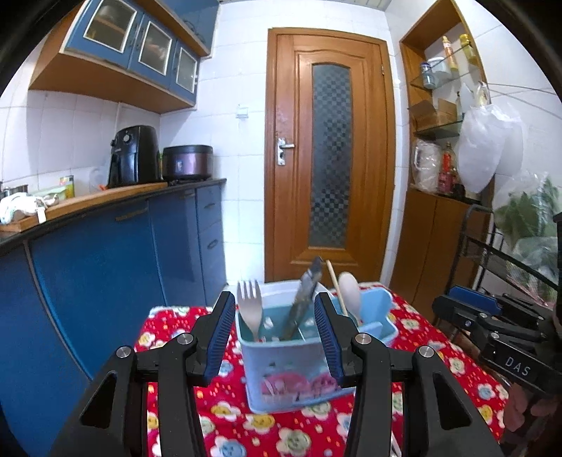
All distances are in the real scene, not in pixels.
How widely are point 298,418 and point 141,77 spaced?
3.990 feet

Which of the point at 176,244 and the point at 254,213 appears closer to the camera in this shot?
the point at 176,244

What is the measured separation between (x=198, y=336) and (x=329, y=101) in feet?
4.83

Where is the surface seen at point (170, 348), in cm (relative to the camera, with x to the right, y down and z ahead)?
(-3.9, 4.0, 6.7)

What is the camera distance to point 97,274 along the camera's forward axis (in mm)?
407

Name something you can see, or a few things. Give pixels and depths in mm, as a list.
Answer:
- red flowered tablecloth (225, 415): 204 mm
- wooden door (330, 151): 1265 mm
- light blue utensil caddy (292, 366): 187 mm
- dark knife (305, 299): 227 mm
- wooden chopstick (337, 288): 248 mm
- pale fork (250, 309): 222 mm

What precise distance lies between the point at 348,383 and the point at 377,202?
1.45 metres

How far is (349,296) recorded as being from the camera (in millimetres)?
245

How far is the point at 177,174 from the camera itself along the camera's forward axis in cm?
105.0

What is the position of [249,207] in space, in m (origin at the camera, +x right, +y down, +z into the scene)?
(-0.178, -0.217, 1.416)

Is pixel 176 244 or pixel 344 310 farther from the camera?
pixel 176 244

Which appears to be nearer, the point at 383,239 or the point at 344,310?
the point at 344,310

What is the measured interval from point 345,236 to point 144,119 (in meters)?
1.58

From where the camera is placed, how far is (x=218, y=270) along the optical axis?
1408 mm

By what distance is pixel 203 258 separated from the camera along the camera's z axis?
1.14 m

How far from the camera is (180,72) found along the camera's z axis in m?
0.90

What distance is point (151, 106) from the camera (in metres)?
1.02

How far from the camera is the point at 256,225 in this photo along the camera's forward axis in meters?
1.45
